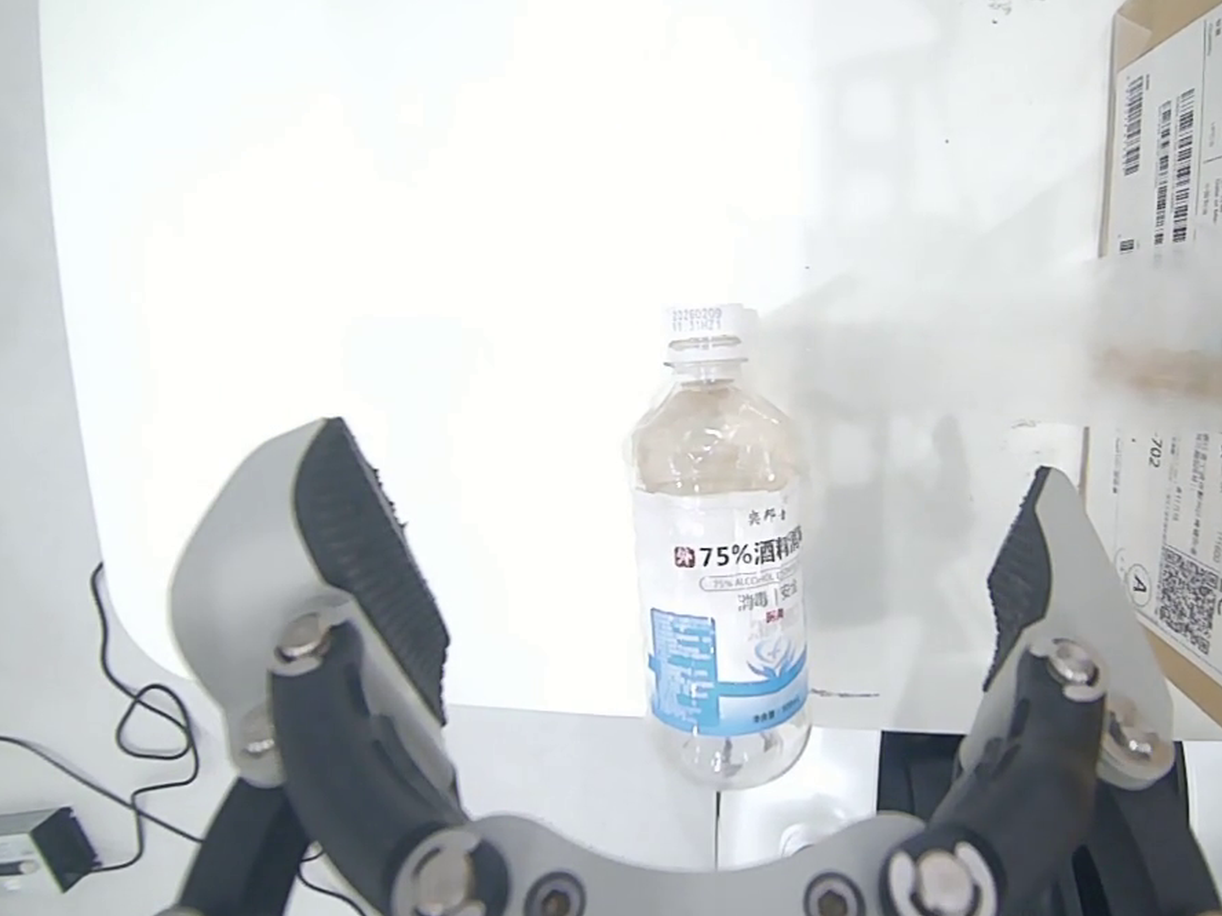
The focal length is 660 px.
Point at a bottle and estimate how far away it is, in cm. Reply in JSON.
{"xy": [717, 458], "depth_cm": 21.7}
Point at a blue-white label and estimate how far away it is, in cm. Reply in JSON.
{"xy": [722, 619], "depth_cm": 21.8}
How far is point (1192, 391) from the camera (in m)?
0.20
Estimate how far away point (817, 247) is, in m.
0.27
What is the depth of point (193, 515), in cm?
30.4
